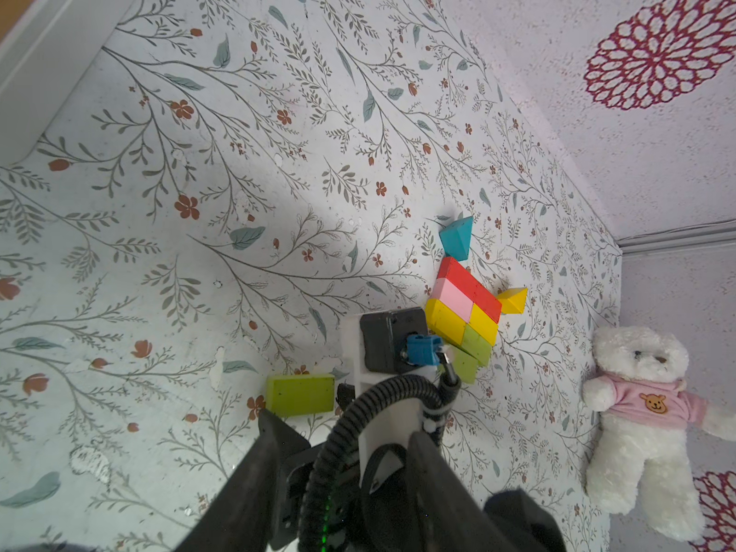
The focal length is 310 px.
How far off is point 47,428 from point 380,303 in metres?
0.266

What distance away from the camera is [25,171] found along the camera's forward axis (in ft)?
0.585

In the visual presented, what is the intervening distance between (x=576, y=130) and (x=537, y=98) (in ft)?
0.354

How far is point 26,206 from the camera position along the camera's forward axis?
0.177 metres

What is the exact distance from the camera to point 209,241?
0.783 ft

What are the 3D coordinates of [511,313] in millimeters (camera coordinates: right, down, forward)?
(211, 53, 478)

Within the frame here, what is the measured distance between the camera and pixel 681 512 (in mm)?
531

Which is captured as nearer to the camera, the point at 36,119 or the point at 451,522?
the point at 451,522

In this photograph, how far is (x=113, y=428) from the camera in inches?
7.55

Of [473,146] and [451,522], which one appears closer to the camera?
[451,522]

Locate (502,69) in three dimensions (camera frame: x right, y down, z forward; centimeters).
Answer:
(22.1, -32.2, 52.9)

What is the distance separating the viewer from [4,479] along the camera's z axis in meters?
0.162

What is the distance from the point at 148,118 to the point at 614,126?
2.407 feet

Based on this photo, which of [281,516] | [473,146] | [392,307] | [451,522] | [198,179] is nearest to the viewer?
[451,522]

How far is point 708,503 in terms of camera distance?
610mm

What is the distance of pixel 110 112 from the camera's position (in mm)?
208

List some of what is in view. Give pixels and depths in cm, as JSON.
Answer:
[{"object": "pink block", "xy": [462, 310], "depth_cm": 39.7}, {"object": "loose lime block", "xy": [300, 394], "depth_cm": 26.0}]

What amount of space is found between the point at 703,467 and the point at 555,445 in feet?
1.184
